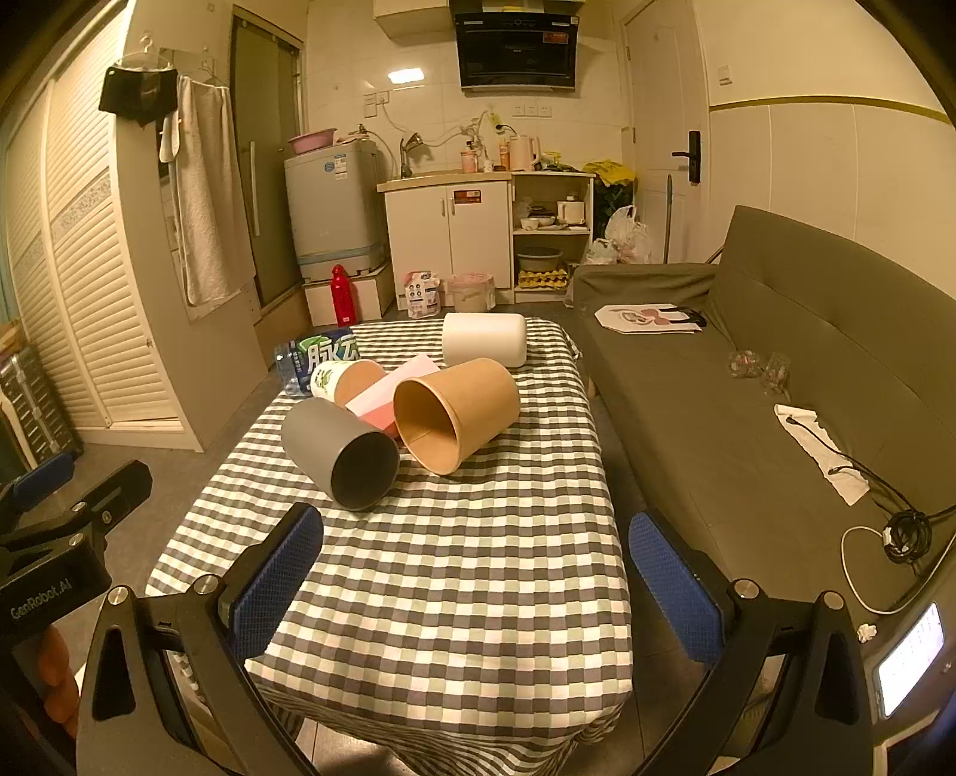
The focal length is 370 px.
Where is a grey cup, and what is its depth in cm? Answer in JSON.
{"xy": [353, 462], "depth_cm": 30.8}
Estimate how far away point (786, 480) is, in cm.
49.7
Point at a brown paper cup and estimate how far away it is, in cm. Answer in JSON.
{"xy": [469, 416], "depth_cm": 28.5}
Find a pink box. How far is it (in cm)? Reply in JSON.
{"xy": [373, 405], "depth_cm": 33.1}
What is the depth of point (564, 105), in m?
1.74
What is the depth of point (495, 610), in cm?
20.7
